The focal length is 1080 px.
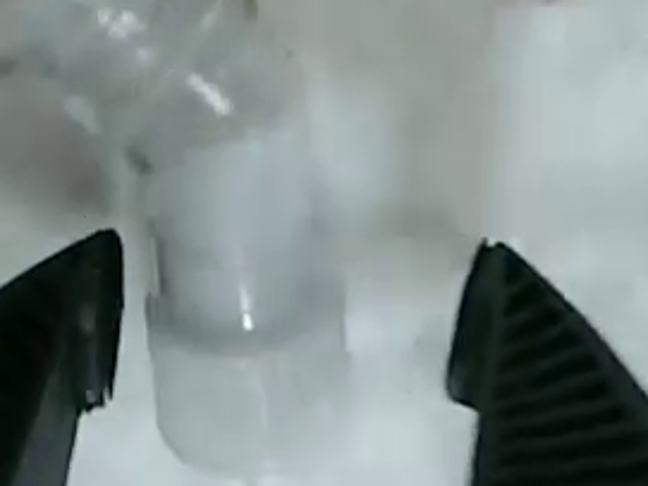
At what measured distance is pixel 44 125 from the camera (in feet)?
0.408

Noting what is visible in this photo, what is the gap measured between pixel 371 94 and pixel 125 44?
0.031 metres

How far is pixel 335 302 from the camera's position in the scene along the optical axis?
0.429ft

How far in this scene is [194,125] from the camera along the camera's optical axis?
0.375 ft

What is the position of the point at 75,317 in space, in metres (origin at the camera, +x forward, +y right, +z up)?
(0.119, -0.028, -0.008)

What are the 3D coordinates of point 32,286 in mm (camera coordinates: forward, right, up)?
(121, -33, -5)

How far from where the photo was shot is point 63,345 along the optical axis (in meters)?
0.116

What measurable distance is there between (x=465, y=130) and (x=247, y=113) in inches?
1.20

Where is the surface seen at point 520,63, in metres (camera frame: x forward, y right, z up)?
(0.129, 0.023, 0.021)

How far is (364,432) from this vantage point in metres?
0.155

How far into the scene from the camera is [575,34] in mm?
128

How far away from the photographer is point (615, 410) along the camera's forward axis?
0.106 metres

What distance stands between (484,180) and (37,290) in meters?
0.056

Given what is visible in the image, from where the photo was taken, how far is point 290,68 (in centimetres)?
12.2

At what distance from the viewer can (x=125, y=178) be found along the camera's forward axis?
0.424ft

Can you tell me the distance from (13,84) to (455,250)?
0.195ft

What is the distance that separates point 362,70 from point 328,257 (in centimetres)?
2.4

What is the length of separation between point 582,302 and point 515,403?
45 mm
